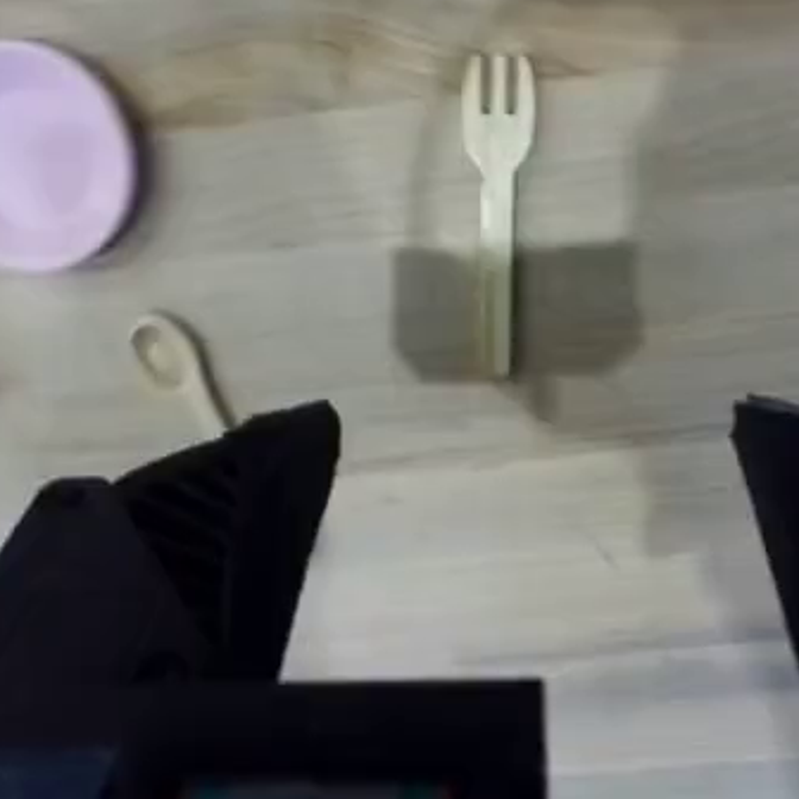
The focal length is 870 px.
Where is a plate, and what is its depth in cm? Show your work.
Pixel: (22, 155)
Endpoints: (29, 41), (29, 272)
Size in pixels = 272 − 41 = 231 px
Real size ≈ 8.0 cm
Distance from the camera = focal length × real size / size in pixels = 870 × 8.0 / 231 = 30.1 cm
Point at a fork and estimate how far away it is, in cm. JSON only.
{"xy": [498, 200], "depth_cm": 31.0}
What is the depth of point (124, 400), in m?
0.337
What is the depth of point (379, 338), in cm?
32.5
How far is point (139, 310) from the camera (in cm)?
32.8
